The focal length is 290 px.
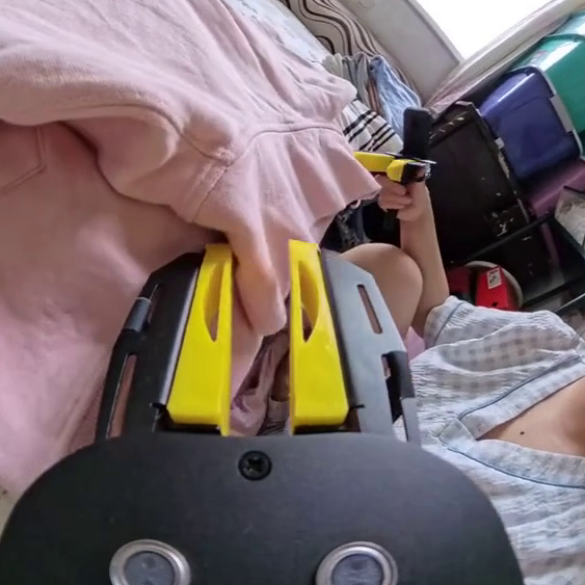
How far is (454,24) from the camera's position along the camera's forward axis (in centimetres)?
142.6

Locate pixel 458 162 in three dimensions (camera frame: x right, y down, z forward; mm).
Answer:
(886, -631, 1285)

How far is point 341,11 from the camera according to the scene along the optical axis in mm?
1316

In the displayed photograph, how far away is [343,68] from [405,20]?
1331mm

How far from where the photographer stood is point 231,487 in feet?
0.158

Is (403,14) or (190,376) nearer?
(190,376)

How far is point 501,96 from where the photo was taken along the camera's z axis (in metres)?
1.142

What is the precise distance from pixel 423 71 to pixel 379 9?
0.582m

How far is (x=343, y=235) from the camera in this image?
43.37 inches

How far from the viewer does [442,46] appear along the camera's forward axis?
148.5cm

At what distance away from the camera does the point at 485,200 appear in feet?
4.402

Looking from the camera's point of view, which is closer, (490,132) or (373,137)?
(373,137)

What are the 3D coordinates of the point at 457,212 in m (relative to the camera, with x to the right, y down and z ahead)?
(0.904, -0.395, 1.404)

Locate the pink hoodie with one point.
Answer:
(71,144)

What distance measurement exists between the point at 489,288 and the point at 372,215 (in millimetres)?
750

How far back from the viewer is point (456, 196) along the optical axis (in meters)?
1.370

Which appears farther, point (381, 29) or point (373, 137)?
point (381, 29)

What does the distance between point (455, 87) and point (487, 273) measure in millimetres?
1215
